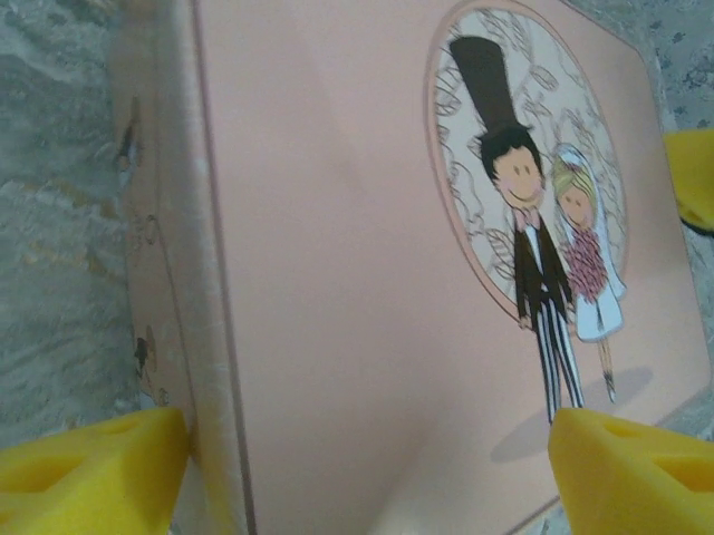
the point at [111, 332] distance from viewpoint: 13.8 centimetres
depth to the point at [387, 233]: 10.1 centimetres
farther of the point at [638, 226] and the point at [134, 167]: the point at [638, 226]
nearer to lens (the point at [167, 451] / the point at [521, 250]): the point at [167, 451]
